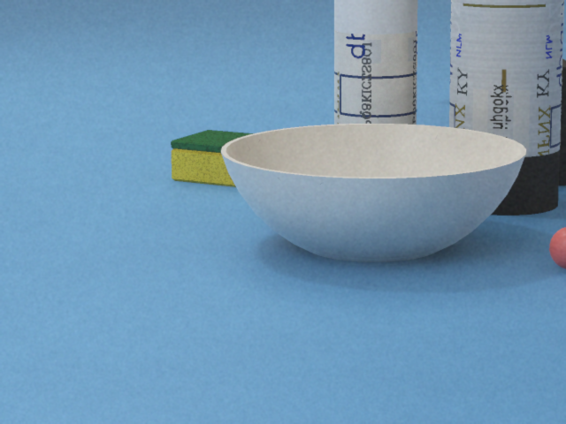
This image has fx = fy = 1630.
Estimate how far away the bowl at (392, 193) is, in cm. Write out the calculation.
Physical span ≈ 16.0 cm
Opposite edges: (240, 193), (507, 193)
Span in the image = 507 - 240 = 267 px
Distance from the camera = focal length * physical span / span in the image = 1630 * 16.0 / 267 = 97.7 cm
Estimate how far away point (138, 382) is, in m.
0.761
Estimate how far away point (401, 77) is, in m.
1.161
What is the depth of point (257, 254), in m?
1.000
